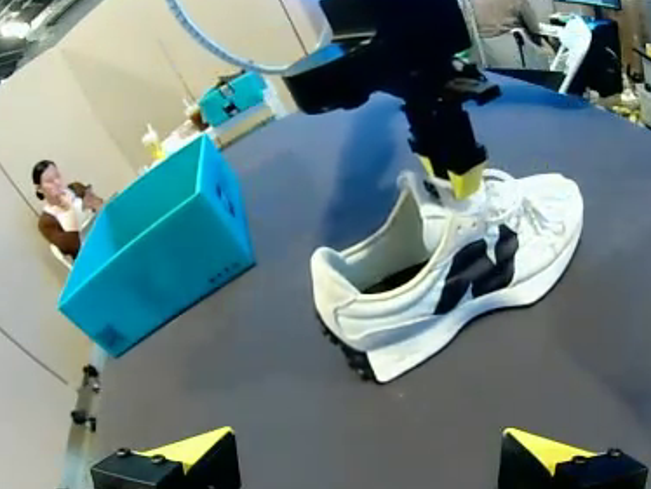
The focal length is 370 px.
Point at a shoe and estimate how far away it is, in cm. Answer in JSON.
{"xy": [446, 261], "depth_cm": 27.6}
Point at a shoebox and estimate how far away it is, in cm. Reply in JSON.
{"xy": [167, 242], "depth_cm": 43.1}
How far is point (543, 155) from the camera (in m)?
0.456
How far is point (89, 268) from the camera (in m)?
0.528
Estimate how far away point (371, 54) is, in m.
0.166
